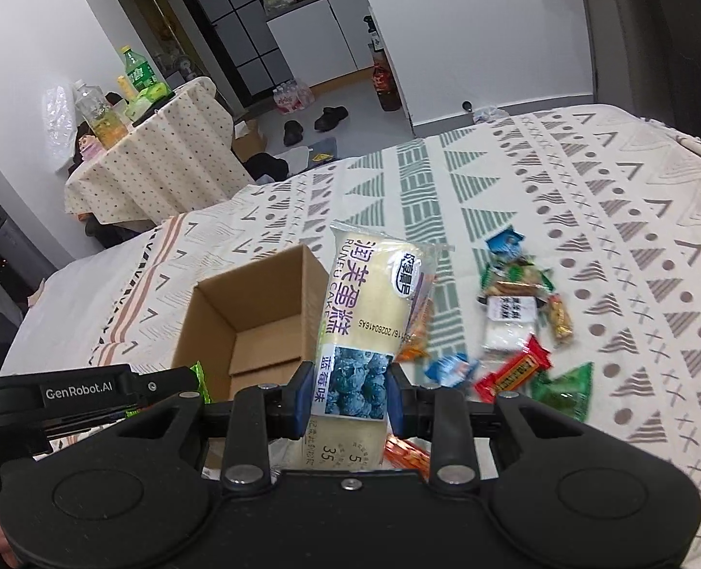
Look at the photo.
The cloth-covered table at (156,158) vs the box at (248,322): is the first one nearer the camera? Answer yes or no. no
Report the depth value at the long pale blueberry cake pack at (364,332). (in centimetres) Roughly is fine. 13 centimetres
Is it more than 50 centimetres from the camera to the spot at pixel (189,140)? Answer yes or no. yes
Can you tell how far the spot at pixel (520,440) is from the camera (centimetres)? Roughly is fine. 6 centimetres
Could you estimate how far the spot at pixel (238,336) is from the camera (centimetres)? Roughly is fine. 46 centimetres
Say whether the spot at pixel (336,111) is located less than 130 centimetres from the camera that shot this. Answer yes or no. no
